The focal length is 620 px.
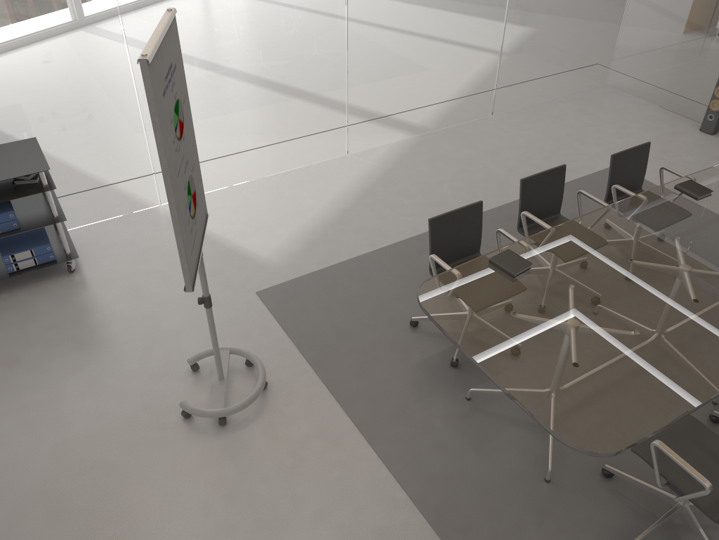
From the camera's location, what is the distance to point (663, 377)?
286 cm

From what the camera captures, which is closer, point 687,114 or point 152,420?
point 152,420

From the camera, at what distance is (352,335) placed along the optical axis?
411 centimetres

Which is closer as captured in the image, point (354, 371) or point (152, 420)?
point (152, 420)

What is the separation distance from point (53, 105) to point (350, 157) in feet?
8.78

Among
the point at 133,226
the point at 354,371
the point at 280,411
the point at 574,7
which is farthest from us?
the point at 574,7

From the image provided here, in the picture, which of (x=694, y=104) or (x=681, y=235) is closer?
(x=681, y=235)

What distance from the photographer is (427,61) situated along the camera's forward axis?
6.09 meters

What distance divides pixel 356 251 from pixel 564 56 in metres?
3.96

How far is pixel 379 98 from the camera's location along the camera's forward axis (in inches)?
237

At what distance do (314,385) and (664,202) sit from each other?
8.42 ft

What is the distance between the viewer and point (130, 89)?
474cm

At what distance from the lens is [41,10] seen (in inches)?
164

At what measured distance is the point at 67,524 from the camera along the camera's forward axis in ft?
9.95

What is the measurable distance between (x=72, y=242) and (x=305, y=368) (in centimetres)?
236

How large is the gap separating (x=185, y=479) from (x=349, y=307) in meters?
1.60

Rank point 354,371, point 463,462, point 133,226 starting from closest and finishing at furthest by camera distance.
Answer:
point 463,462 → point 354,371 → point 133,226

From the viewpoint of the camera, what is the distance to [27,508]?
3.10 m

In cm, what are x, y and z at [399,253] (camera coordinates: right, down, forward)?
(31, -13, 484)

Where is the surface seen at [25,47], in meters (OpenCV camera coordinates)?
(-2.27, -1.51, 4.23)

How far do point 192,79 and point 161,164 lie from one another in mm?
2789

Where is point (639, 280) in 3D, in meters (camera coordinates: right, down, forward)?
(1.54, 0.06, 3.44)

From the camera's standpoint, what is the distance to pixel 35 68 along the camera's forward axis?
4327mm
